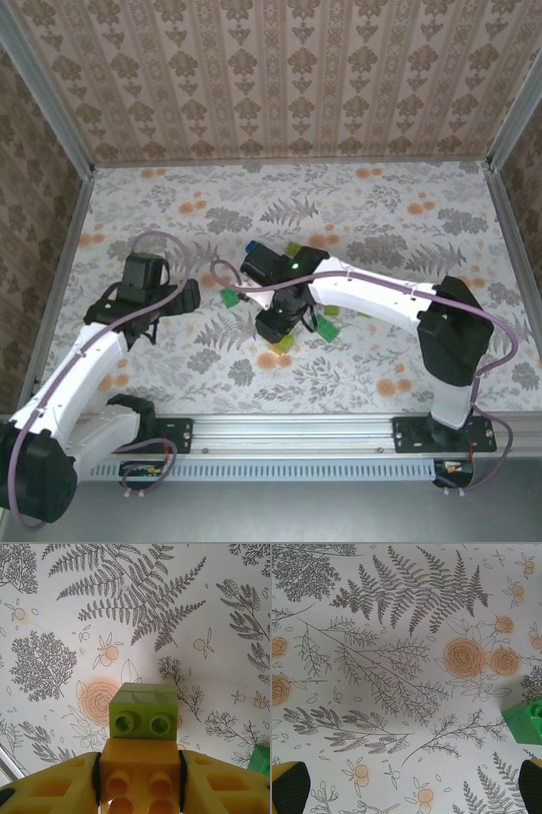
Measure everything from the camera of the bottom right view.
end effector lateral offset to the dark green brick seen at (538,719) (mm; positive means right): +97
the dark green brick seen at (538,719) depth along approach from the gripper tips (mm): 79
